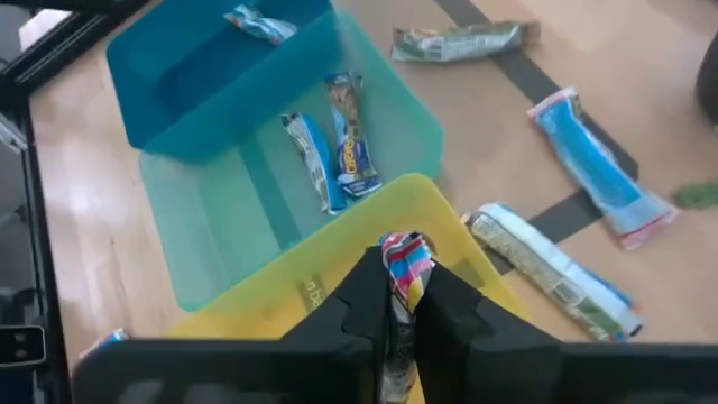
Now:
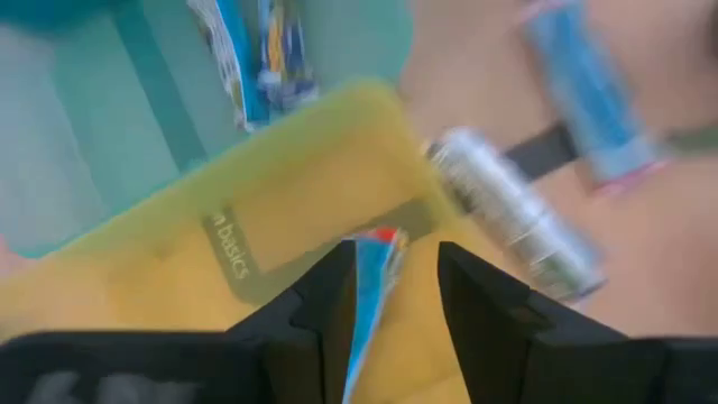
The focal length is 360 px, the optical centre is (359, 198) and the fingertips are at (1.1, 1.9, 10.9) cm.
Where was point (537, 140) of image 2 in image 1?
[560, 205]
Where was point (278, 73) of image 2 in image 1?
[352, 173]
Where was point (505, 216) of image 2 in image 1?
[539, 266]
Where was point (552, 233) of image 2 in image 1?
[583, 280]
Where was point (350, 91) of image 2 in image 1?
[402, 180]
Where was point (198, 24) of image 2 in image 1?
[296, 146]
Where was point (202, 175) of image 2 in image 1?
[298, 251]
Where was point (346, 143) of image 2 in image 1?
[404, 219]
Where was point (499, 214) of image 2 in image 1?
[535, 266]
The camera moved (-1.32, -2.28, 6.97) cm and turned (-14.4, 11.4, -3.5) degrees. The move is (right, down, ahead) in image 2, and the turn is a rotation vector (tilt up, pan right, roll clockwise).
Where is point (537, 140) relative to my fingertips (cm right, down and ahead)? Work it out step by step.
In image 1: (560, 205)
Lens distortion: small
With the camera's turn undone = (560, 205) rotated by (14.4, -11.4, 3.5) degrees = (479, 126)
Disparity in x = 479 − 537 = -58 px
Pixels from centre = 479 − 359 = 120 px
Depth = (focal length × move right − pixels from centre × move ahead) / disparity = (360 × (-1.32) − 120 × 6.97) / (-58) = (-475.2 − 836.4) / (-58) = -1311.6 / (-58) = 22.6 cm
Right of the camera = (x − centre x) × depth / focal length = (537 − 359) × 22.6 / 360 = 11.2 cm
Down from the camera = (y − centre y) × depth / focal length = (140 − 198) × 22.6 / 360 = -3.6 cm
From the fingertips = (right, down, depth) − fingertips = (11.2, -3.6, 22.6) − (1.1, 1.9, 10.9) = (10.1, -5.5, 11.7) cm
Between the fingers? no
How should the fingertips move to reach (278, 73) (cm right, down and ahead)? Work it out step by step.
In image 1: (352, 173)
Lens distortion: small
With the camera's turn undone = (352, 173) rotated by (14.4, -11.4, 3.5) degrees = (281, 74)
Disparity in x = 281 − 278 = 3 px, too small to triangulate
Depth ≈ 23.8 cm
Right of the camera = (x − centre x) × depth / focal length = (278 − 359) × 23.8 / 360 = -5.4 cm
Down from the camera = (y − centre y) × depth / focal length = (73 − 198) × 23.8 / 360 = -8.3 cm
From the fingertips = (right, down, depth) − fingertips = (-5.4, -8.3, 23.8) − (1.1, 1.9, 10.9) = (-6.5, -10.2, 12.9) cm
Between the fingers? no
